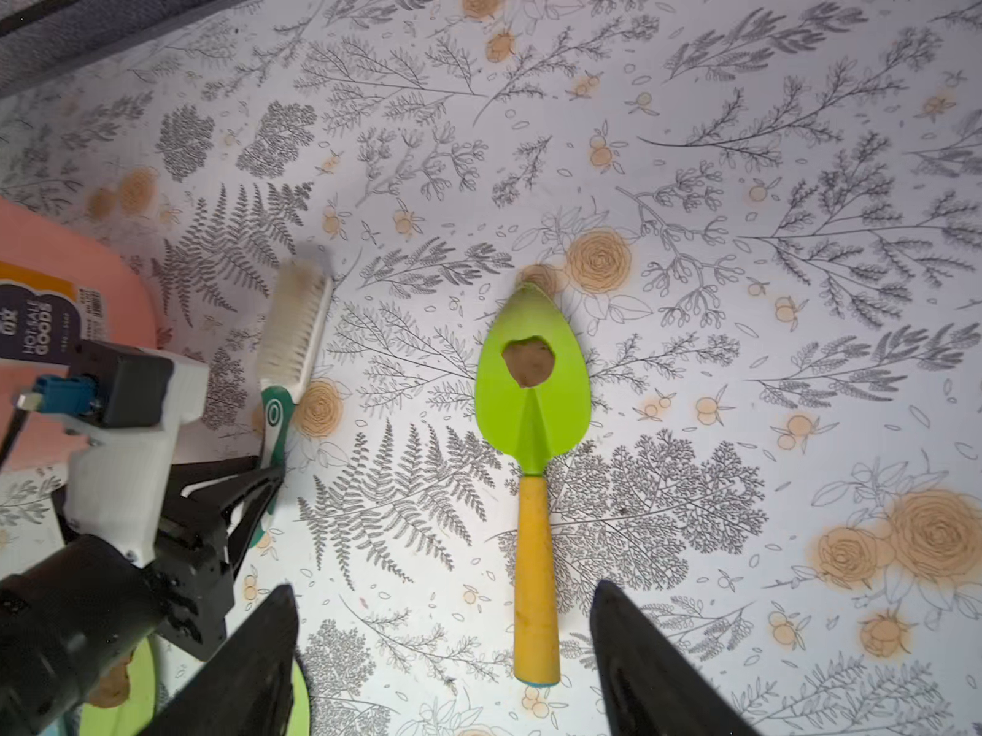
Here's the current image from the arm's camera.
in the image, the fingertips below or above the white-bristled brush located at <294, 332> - below
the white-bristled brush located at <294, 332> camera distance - 297 mm
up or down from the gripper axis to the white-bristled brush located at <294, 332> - down
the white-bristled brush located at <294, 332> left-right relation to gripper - left
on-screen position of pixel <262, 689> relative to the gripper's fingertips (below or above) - below
